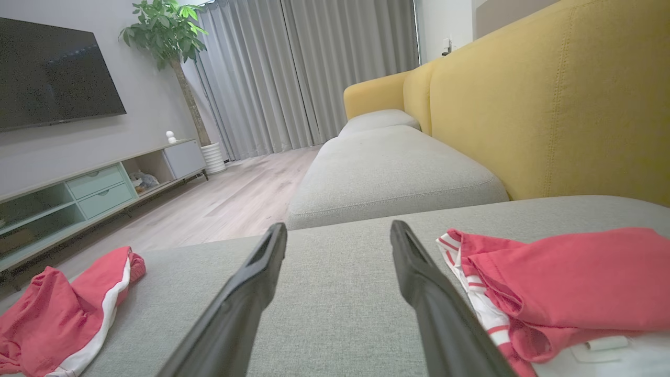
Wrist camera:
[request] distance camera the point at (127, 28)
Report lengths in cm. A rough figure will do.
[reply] 248 cm
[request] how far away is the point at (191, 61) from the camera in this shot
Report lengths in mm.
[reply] 3465 mm
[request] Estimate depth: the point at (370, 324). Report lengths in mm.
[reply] 233 mm
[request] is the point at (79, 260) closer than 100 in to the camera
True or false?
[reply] true
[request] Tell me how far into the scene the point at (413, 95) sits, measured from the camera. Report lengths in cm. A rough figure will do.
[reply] 191 cm
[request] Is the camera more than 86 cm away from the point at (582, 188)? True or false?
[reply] false
